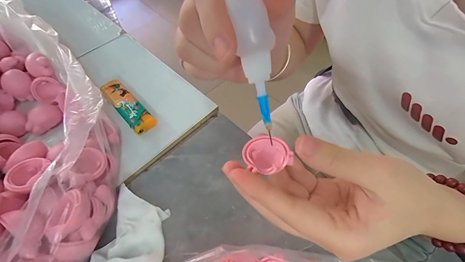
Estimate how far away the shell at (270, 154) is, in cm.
15.7
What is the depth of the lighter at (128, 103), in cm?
25.1
